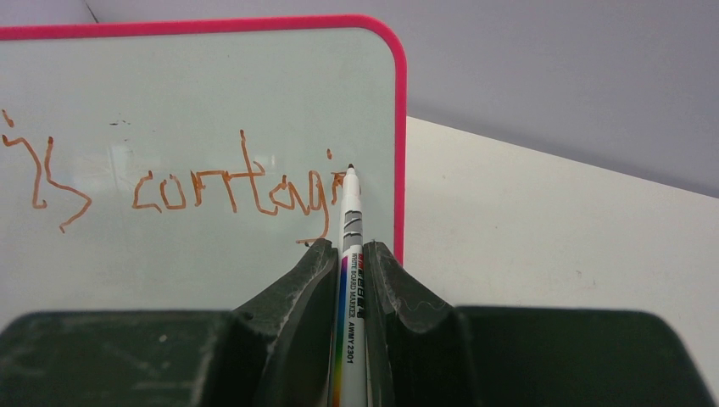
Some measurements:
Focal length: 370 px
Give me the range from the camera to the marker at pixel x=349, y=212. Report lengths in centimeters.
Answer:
It's about 15.2 cm away.
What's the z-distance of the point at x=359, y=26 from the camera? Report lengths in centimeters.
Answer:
The point at x=359, y=26 sits about 18.0 cm away.
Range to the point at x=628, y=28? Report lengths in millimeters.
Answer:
I'd say 346 mm.
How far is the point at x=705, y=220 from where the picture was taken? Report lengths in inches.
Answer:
Around 17.1 in.
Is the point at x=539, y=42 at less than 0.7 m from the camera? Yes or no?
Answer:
Yes
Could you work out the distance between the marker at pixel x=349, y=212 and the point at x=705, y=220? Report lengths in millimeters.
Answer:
Somewhere around 505 mm.
